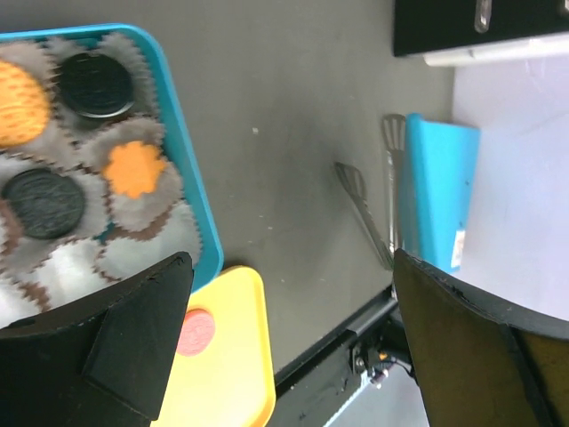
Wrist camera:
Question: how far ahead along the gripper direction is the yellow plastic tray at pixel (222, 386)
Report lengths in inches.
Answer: 0.6

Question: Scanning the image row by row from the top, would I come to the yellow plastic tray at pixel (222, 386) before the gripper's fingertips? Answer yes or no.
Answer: No

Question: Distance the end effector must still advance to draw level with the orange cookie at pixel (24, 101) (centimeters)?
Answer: 9.4

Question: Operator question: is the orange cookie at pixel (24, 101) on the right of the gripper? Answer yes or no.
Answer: No

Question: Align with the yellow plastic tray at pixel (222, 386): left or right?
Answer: left

